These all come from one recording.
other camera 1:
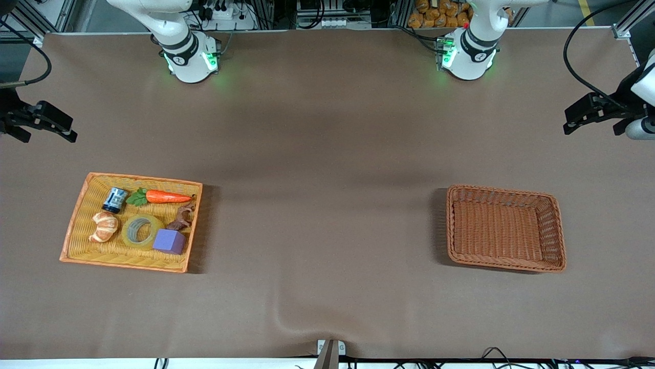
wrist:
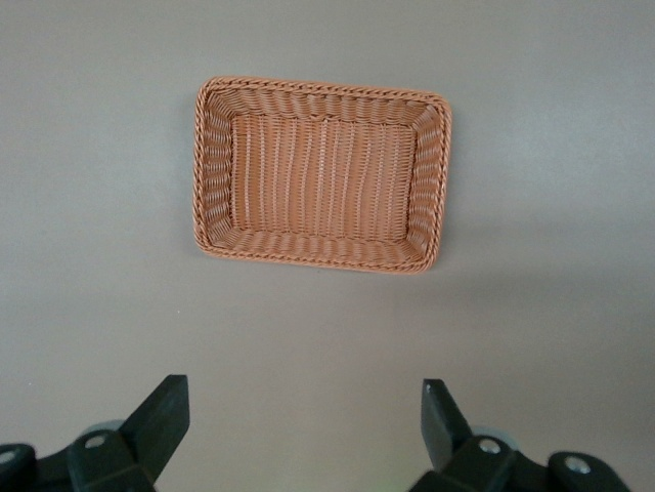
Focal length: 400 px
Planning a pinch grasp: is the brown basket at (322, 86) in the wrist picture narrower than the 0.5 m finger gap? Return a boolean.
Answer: True
